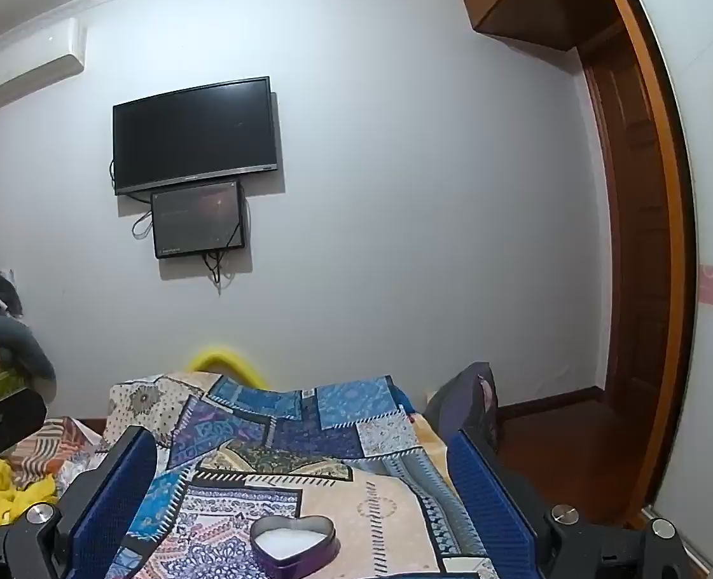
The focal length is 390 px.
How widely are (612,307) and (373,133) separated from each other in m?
1.549

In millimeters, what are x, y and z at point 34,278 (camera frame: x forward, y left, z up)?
(1451, 1558, 96)

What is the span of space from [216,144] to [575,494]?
203.0cm

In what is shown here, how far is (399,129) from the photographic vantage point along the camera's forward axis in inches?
66.00

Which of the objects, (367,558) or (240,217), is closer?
(367,558)

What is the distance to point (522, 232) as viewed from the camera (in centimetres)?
181.1

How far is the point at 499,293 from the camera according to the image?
1.817 m

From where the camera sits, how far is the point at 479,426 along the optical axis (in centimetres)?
150.1

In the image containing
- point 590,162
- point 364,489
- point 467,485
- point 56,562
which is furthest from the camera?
point 590,162

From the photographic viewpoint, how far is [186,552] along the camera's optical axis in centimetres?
36.5

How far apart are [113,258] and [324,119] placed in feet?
3.718

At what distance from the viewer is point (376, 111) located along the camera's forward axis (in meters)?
1.655

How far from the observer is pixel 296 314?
5.493 ft

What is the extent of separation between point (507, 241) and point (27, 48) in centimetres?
265.9

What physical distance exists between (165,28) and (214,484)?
1990 mm

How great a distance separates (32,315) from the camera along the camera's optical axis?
1462 millimetres

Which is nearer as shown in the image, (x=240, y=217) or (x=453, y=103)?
(x=240, y=217)

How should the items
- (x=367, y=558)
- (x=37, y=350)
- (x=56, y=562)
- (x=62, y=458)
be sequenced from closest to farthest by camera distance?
(x=56, y=562), (x=367, y=558), (x=62, y=458), (x=37, y=350)

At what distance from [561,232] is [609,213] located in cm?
34.2

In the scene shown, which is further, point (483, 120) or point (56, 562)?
point (483, 120)

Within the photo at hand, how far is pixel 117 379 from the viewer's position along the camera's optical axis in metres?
1.564

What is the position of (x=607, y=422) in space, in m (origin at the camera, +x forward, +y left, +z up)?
(1.714, -1.384, -0.655)

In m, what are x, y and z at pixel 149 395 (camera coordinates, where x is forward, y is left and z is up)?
(0.802, 0.480, -0.242)
